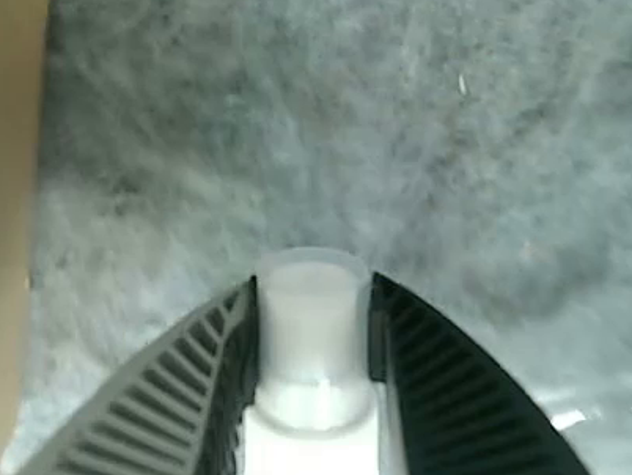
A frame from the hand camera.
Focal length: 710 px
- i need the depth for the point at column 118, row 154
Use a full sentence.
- The distance from the camera to the point at column 118, row 154 is 14 cm.
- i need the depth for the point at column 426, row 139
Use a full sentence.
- The distance from the camera to the point at column 426, row 139 is 13 cm.
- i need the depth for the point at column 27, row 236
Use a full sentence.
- The distance from the camera to the point at column 27, row 236 is 14 cm.
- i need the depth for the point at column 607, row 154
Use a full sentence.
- The distance from the camera to the point at column 607, row 154 is 13 cm.
